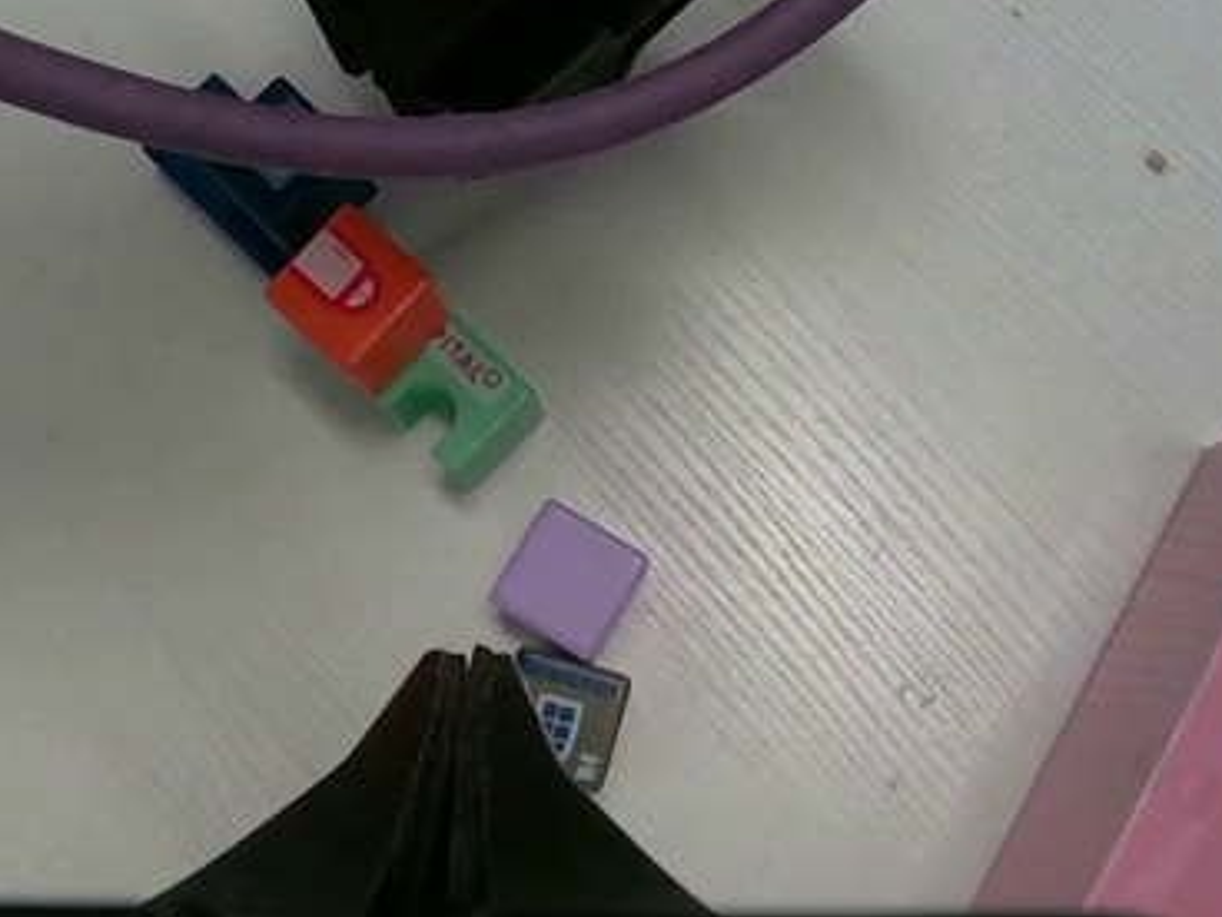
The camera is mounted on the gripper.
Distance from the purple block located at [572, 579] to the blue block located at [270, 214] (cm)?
~11.7 centimeters.
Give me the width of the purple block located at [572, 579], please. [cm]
~2.9 centimeters.
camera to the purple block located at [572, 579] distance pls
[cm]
~31.8 centimeters.
